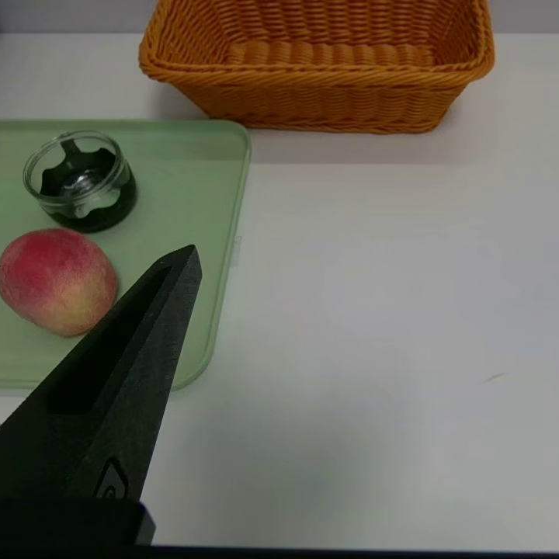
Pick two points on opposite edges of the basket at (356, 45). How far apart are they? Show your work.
Physical size ≈ 27.9 cm
Edge pixels: (141, 66), (491, 66)
Apparent size = 491 - 141 = 350 px
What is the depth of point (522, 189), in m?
0.44
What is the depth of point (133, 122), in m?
0.48
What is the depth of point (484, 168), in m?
0.46
